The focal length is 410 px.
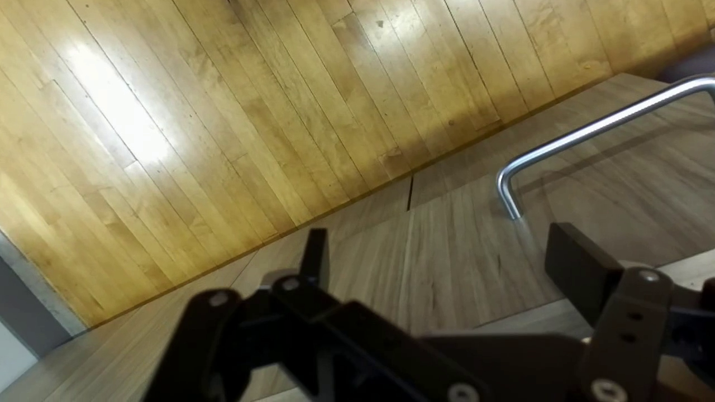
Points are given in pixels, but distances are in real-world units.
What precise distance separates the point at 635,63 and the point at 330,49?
24.71 inches

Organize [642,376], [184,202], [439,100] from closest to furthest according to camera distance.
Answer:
[642,376] < [439,100] < [184,202]

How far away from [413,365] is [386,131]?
0.90 m

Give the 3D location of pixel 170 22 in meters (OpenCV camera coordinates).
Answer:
(-0.432, -0.407, 0.935)

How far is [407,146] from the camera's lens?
0.96 meters

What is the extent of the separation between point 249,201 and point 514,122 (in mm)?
677

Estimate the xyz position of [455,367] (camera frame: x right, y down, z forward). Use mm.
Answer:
(18, 31, 76)

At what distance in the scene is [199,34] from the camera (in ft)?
3.07

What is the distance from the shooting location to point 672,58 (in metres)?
0.81

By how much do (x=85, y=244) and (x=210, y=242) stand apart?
1.297ft

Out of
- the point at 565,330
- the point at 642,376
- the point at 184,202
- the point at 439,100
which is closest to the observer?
the point at 642,376

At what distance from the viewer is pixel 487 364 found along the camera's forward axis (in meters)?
0.09

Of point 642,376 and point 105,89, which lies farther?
point 105,89

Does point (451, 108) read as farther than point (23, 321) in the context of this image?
No

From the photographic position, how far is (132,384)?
2.180 feet

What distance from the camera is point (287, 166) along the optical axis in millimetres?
1025

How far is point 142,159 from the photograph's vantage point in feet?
3.51

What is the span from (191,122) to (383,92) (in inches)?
18.94

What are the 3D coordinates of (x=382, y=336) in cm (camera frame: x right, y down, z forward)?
(0.5, 2.9, 8.8)

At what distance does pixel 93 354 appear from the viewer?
97.0 centimetres

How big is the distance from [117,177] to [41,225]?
32.7 centimetres

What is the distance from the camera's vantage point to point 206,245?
3.768 ft
